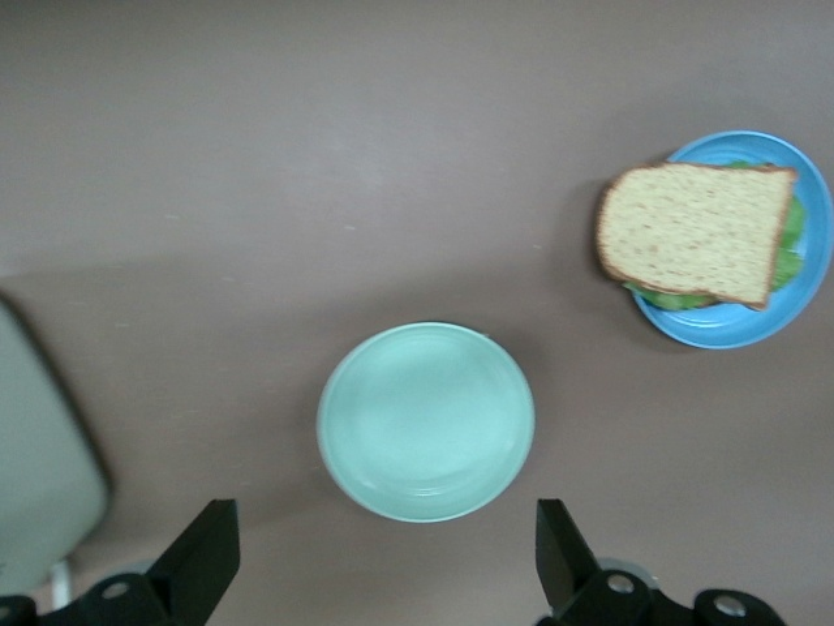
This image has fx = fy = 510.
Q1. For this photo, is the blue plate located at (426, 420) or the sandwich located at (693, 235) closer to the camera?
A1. That's the sandwich.

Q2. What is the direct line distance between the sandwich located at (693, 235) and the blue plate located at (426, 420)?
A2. Around 29.1 cm.

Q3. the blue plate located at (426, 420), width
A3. Around 20.4 cm, I'd say.

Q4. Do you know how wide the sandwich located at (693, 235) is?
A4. Looks like 13.0 cm.

